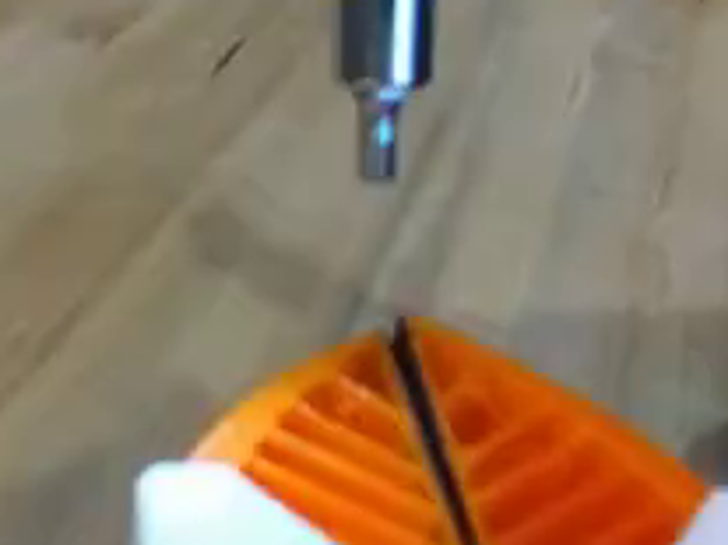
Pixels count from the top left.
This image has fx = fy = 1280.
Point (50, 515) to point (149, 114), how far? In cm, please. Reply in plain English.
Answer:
It comes to 27.5 cm.
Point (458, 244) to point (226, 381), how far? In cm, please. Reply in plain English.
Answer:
It comes to 15.8 cm.
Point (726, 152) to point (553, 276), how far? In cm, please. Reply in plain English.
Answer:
It comes to 19.5 cm.
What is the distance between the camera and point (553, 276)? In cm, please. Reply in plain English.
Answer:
I'd say 57.6 cm.
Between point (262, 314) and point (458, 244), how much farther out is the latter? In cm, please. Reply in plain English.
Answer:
Depth difference is 8.1 cm.
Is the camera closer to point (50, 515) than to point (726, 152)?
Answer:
Yes.
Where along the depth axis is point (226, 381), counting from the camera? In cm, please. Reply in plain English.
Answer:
Roughly 45.7 cm.
